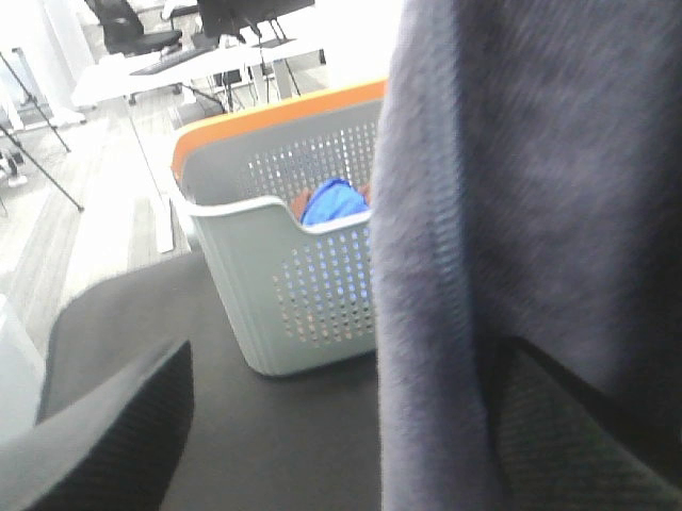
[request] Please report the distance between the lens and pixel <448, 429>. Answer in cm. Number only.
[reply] 11.4
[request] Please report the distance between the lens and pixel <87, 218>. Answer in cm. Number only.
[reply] 283.3
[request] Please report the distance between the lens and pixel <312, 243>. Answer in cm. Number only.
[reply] 44.0
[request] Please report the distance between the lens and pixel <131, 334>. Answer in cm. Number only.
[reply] 62.5
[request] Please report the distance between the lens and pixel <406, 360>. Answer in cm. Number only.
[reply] 11.0
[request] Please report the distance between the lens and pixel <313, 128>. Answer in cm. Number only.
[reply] 66.9
